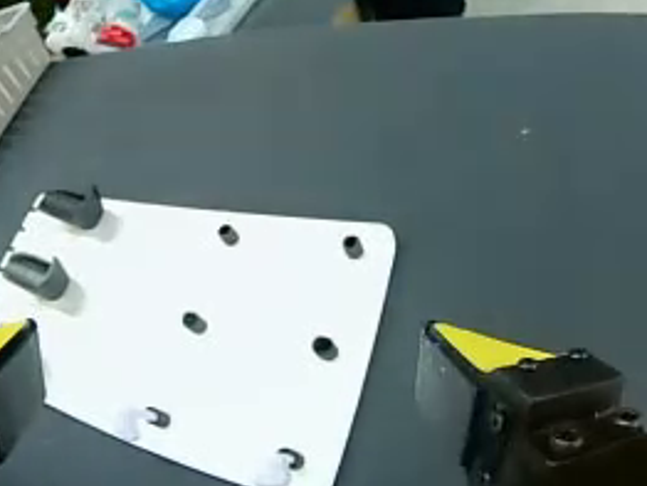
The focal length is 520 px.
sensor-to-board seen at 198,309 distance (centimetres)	30.4
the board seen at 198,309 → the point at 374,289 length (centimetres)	10.4
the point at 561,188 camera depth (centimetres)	28.9
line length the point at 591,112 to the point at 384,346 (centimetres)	20.1
